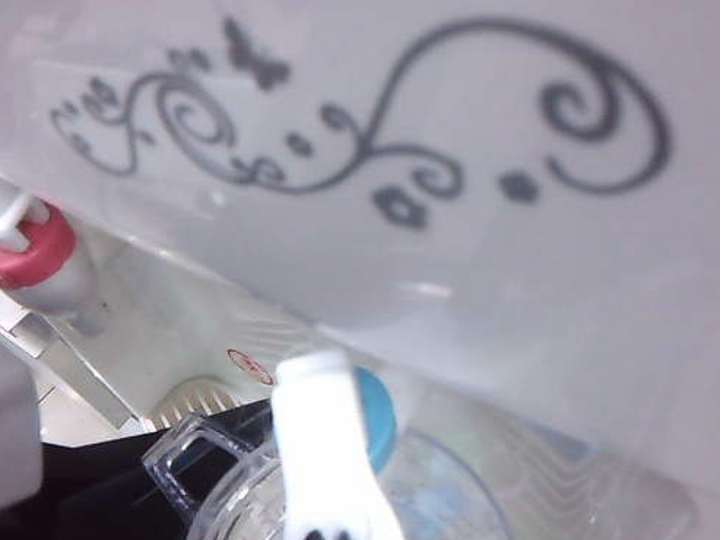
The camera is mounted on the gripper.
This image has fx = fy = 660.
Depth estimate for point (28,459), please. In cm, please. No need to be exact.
12cm
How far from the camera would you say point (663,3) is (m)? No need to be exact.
0.04m
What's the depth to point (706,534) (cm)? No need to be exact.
9cm
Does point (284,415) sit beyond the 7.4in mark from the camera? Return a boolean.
False
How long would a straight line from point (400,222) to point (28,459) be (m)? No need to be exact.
0.09m
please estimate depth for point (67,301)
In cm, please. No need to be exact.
19cm
